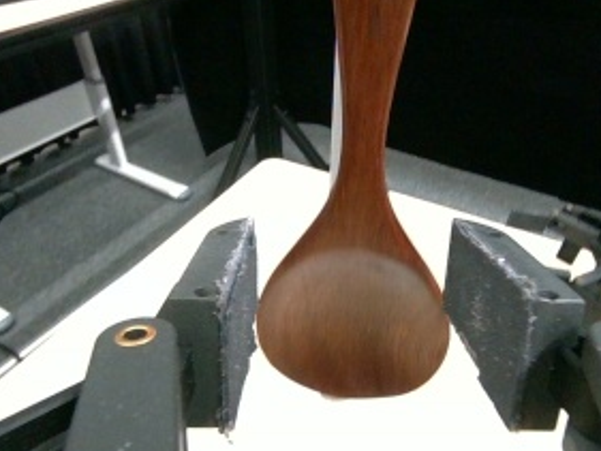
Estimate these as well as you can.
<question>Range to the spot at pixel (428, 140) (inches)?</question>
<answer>63.0</answer>
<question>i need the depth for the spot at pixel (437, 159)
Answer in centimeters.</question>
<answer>163.0</answer>
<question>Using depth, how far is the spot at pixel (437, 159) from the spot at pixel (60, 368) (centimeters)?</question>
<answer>142.0</answer>
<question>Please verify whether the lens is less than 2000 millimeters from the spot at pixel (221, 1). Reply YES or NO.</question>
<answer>YES</answer>
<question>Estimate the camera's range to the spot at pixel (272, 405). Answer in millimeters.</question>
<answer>413</answer>
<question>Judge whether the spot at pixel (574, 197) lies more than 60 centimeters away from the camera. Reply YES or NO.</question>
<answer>YES</answer>
